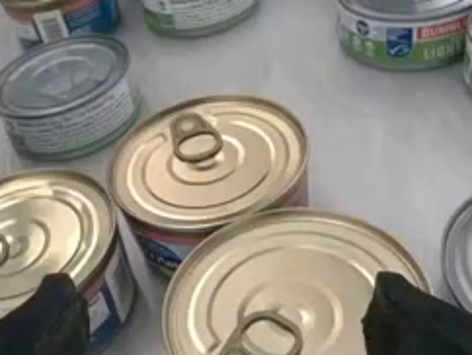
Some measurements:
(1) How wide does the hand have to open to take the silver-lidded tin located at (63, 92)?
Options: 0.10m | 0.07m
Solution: 0.07m
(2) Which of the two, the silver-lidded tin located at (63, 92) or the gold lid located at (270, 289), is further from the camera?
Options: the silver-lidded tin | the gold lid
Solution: the silver-lidded tin
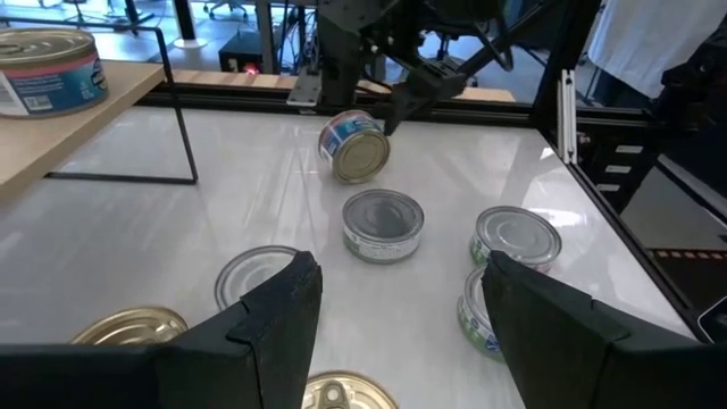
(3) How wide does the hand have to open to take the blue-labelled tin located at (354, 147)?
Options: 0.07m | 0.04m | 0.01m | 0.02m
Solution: 0.07m
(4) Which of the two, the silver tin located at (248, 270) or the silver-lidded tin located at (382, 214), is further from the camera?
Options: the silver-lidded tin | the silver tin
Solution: the silver-lidded tin
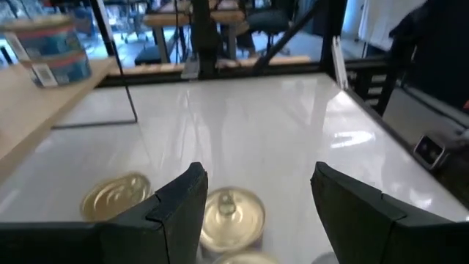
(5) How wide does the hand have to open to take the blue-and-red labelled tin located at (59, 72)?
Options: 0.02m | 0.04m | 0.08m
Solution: 0.04m
